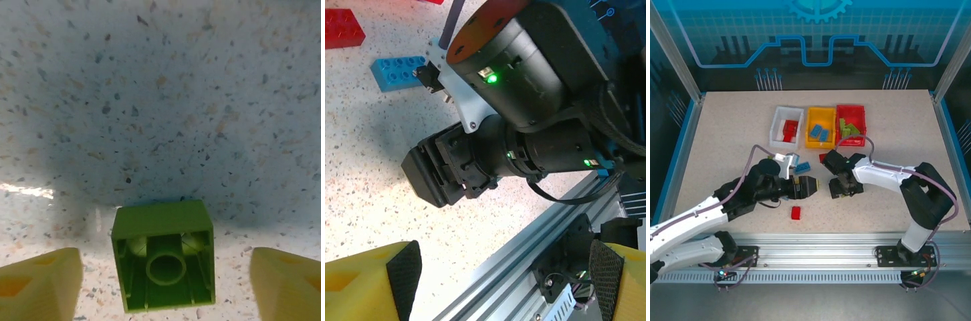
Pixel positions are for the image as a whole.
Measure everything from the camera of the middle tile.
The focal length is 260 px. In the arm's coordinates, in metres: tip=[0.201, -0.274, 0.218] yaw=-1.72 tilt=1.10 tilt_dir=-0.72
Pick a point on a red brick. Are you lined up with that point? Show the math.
Red brick: at (326, 28)
Where the gripper would land if lowered straight down: (337, 258)
Error right in the picture ~ -0.060 m
Error up in the picture ~ 0.206 m
Picture right, in the arm's axes = (cos(yaw), sin(yaw)) = (cos(-1.72), sin(-1.72)) = (-0.149, -0.989)
Picture up, in the arm's axes = (-sin(yaw), cos(yaw)) = (0.989, -0.149)
Move = error right * picture right + error up * picture up = -0.060 * (-0.149, -0.989) + 0.206 * (0.989, -0.149) = (0.213, 0.029) m
New position = tip + move = (0.201, -0.274) + (0.213, 0.029) = (0.414, -0.245) m
Distance to move = sqrt(0.213**2 + 0.029**2) = 0.215 m
Lined up (within 0.02 m)? 0.215 >= 0.02, so no
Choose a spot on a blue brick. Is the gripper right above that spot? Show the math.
Blue brick: at (398, 70)
Where the gripper would land if lowered straight down: (337, 258)
Error right in the picture ~ 0.014 m
Error up in the picture ~ 0.201 m
Picture right, in the arm's axes = (cos(yaw), sin(yaw)) = (cos(-1.72), sin(-1.72)) = (-0.149, -0.989)
Picture up, in the arm's axes = (-sin(yaw), cos(yaw)) = (0.989, -0.149)
Move = error right * picture right + error up * picture up = 0.014 * (-0.149, -0.989) + 0.201 * (0.989, -0.149) = (0.197, -0.044) m
New position = tip + move = (0.201, -0.274) + (0.197, -0.044) = (0.398, -0.318) m
Distance to move = sqrt(0.197**2 + (-0.044)**2) = 0.202 m
Lined up (within 0.02 m)? 0.202 >= 0.02, so no
